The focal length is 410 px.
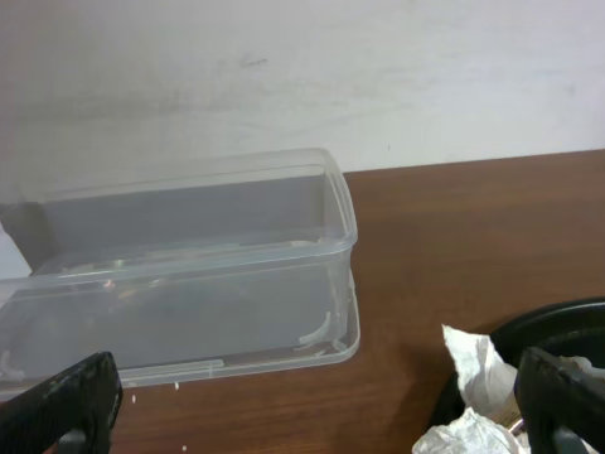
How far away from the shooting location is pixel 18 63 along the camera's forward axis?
54.5cm

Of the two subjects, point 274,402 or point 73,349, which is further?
point 73,349

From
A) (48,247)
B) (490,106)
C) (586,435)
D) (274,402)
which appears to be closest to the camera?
(586,435)

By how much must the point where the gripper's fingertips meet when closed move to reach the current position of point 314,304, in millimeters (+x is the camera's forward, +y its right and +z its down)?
(204, 6, 23)

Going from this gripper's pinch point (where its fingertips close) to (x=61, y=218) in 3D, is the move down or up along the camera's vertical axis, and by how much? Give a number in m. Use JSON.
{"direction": "up", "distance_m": 0.043}

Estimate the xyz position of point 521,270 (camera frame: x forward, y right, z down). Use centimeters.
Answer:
(38.8, 21.3, 4.2)

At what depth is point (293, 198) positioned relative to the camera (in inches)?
17.46

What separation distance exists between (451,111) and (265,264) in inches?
17.55

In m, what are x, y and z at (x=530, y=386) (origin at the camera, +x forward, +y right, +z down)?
(0.087, 0.050, 0.035)

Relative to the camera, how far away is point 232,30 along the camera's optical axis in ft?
1.737

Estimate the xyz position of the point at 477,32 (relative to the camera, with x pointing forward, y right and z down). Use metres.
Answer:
(0.533, 0.233, -0.260)

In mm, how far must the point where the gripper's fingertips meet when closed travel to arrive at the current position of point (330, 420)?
201

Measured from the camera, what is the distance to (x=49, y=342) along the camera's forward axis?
0.308m

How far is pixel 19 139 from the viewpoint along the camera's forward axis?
0.595 meters

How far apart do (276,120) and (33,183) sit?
0.381 meters

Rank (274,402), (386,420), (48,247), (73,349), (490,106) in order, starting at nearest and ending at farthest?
1. (386,420)
2. (274,402)
3. (73,349)
4. (48,247)
5. (490,106)

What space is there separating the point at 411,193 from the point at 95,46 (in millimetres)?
456

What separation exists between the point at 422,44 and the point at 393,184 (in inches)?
7.51

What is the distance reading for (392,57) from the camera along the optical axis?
1.796 feet

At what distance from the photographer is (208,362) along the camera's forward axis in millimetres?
320

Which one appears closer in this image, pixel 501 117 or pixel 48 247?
pixel 48 247

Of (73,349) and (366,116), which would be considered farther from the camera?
(366,116)

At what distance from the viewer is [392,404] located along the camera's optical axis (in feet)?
0.910

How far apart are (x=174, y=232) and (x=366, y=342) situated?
0.814 ft

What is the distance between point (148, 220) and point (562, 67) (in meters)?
0.586

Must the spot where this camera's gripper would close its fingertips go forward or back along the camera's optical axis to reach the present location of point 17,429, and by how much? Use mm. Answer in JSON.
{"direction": "back", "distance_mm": 29}

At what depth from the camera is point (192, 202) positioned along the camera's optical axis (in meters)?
0.441
